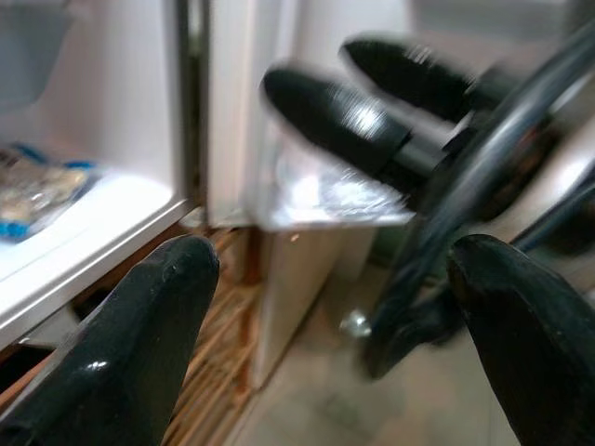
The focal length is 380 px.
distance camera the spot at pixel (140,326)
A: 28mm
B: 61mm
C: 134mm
B
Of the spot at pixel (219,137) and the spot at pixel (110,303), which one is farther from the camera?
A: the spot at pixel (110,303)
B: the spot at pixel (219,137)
B
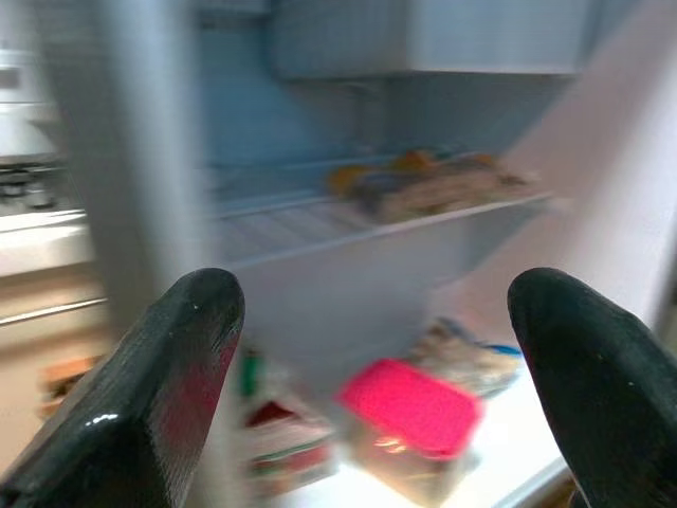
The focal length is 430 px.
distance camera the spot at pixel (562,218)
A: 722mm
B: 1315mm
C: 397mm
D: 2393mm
C
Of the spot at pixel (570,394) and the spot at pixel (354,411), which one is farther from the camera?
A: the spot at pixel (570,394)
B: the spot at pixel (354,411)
B
